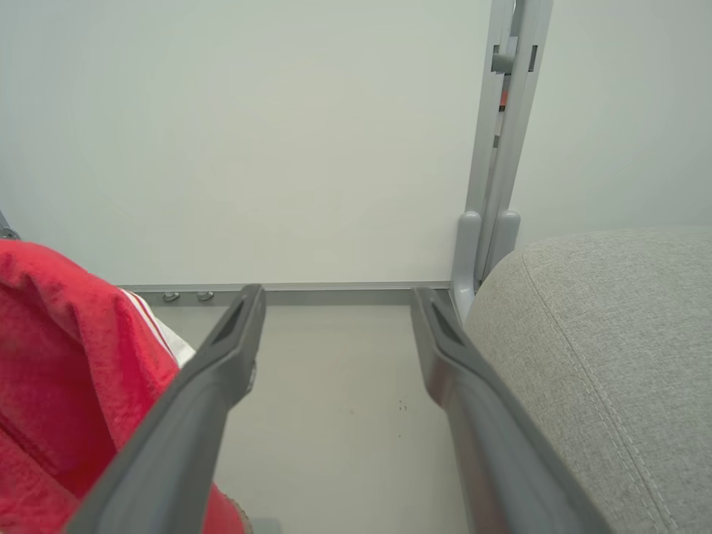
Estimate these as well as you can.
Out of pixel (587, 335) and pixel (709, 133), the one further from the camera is pixel (709, 133).
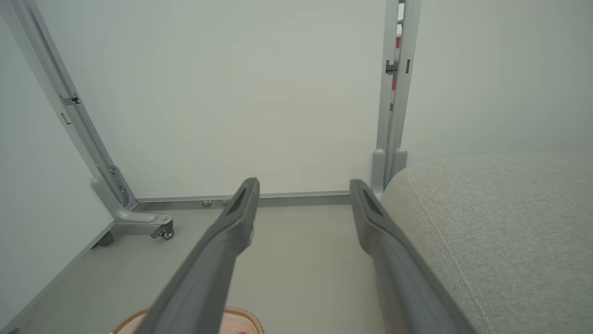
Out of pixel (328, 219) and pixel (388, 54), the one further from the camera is pixel (328, 219).
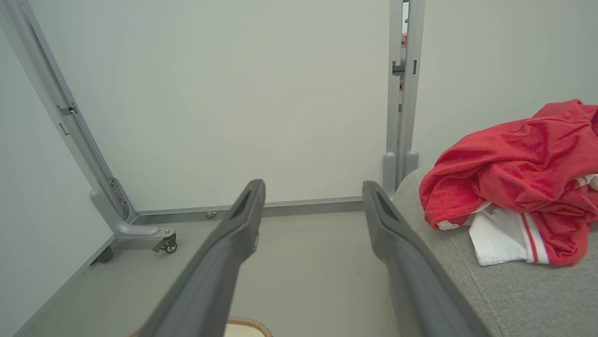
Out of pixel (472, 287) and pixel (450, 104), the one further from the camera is pixel (450, 104).
